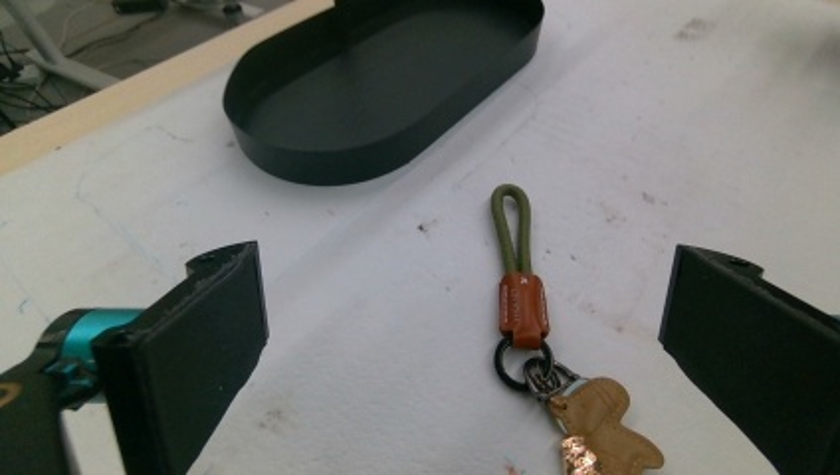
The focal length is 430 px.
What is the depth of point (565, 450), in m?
0.18
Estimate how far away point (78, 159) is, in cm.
29.7
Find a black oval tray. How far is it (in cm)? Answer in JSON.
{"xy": [357, 84], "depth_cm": 35.0}
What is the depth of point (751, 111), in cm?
32.7
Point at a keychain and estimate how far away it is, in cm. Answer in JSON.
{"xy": [605, 450], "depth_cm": 18.0}
